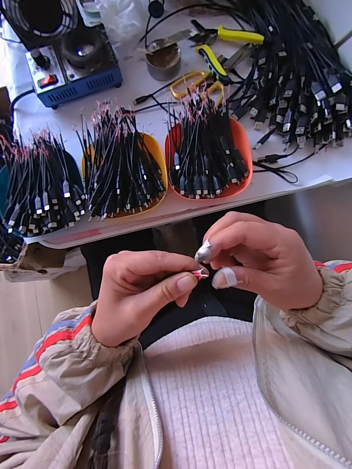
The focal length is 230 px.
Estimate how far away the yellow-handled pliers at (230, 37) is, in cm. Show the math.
Edges: (191, 22), (264, 37)
Real span parallel to the image plane ≈ 13.9 cm
Apparent span = √((264 − 191)² + (37 − 22)²) = 75 px
Distance from the camera = focal length × real span / apparent span = 230 × 13.9 / 75 = 42.6 cm
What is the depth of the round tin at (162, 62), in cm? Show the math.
Edges: (162, 38), (162, 81)
Real span parallel to the image plane ≈ 7.9 cm
Apparent span = 81 − 38 = 43 px
Distance from the camera = focal length × real span / apparent span = 230 × 7.9 / 43 = 42.3 cm
